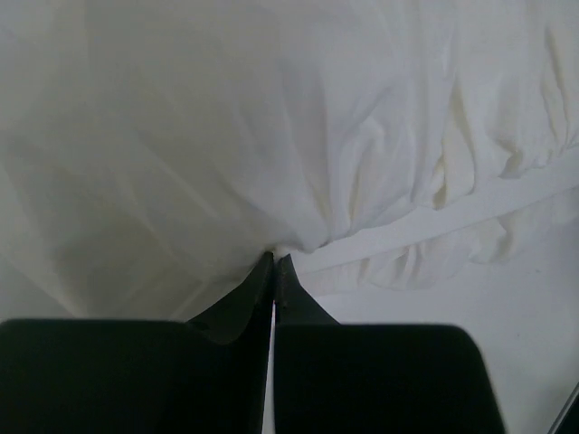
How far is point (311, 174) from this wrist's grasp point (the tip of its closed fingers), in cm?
5.1

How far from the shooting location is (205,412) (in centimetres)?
4.5

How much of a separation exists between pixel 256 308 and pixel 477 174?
23.2 centimetres

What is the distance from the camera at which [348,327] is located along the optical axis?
0.034 metres

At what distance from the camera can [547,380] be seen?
16.96 inches

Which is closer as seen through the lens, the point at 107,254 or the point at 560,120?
the point at 107,254

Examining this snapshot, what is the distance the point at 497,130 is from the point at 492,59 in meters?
0.052

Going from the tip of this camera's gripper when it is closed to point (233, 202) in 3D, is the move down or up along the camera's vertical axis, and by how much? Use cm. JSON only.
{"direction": "up", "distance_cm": 2.4}

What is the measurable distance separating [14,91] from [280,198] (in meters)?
0.104

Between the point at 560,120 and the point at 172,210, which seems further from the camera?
the point at 560,120

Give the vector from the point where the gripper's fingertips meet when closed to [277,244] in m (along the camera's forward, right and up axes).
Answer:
(0.015, 0.000, 0.005)

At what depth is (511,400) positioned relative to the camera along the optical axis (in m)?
0.372

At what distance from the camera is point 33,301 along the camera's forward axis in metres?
0.125

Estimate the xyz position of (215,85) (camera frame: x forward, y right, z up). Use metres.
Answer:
(0.149, -0.031, 0.057)

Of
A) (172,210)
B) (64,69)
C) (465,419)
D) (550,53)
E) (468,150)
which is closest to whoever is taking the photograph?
(465,419)

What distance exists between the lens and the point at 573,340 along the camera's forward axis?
18.52 inches

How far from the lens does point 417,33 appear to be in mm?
207

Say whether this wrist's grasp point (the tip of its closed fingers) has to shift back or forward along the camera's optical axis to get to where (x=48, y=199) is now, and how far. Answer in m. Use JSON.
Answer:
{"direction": "back", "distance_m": 0.026}

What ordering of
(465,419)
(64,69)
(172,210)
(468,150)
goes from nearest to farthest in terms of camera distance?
(465,419) → (64,69) → (172,210) → (468,150)

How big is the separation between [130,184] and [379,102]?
136mm

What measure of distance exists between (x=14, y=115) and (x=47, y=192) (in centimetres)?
2.6

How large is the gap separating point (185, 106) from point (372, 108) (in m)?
0.102

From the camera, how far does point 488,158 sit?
0.266m

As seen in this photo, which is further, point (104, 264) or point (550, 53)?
point (550, 53)

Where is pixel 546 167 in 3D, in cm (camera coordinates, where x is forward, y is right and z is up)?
(33.4, 24.4, 5.0)

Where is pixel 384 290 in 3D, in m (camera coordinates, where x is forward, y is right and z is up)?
(0.225, 0.060, -0.045)

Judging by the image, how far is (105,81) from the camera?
127mm
